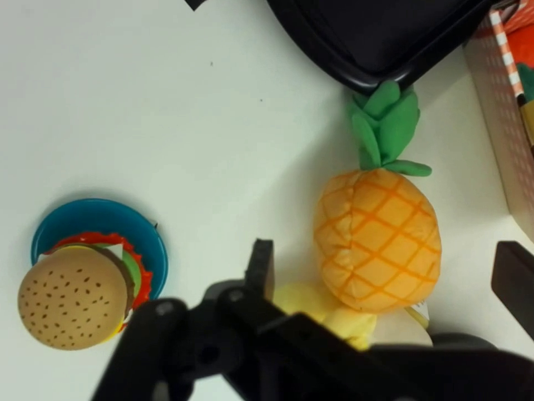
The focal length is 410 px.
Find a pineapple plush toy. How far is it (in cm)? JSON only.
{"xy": [376, 235], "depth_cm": 24.3}
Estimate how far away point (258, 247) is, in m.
0.15
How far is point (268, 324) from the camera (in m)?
0.10
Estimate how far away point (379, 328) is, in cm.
29.8
